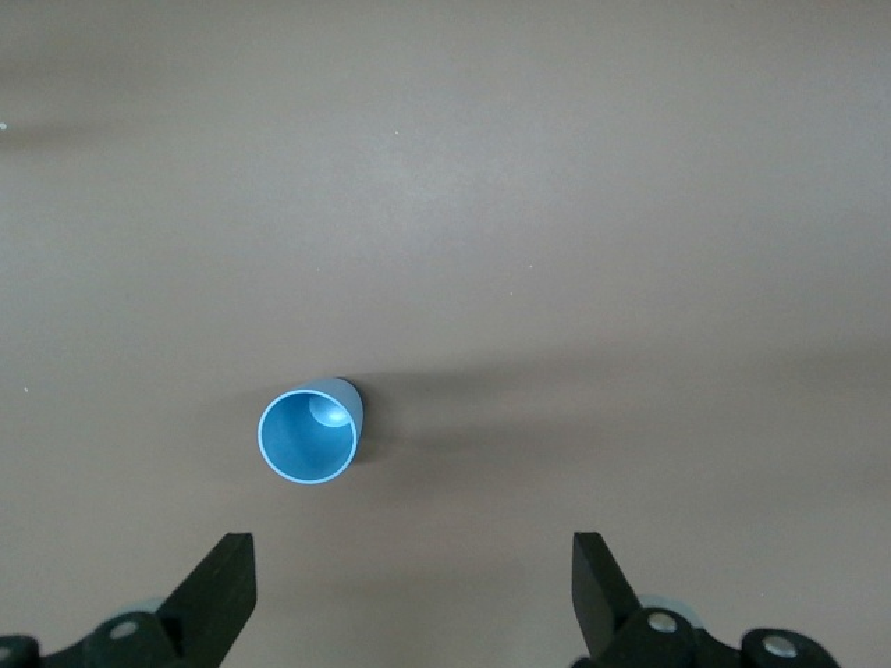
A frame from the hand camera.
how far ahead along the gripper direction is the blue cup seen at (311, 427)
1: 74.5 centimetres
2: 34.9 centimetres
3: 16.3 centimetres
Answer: 2
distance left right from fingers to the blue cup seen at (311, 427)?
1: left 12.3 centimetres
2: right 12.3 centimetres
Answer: 1
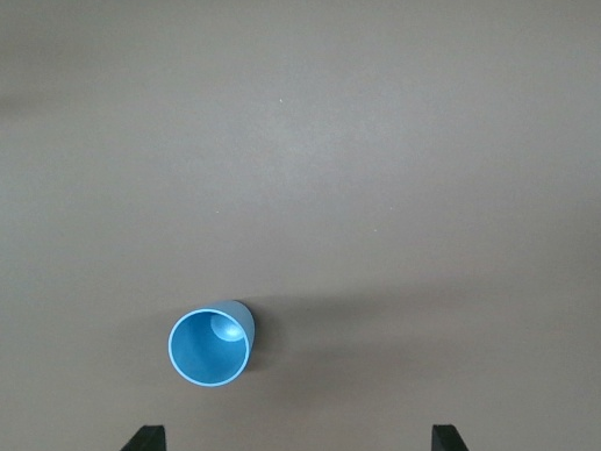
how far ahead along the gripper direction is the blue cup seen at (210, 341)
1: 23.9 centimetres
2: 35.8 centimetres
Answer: 2
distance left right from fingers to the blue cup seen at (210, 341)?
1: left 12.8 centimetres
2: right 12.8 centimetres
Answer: 1
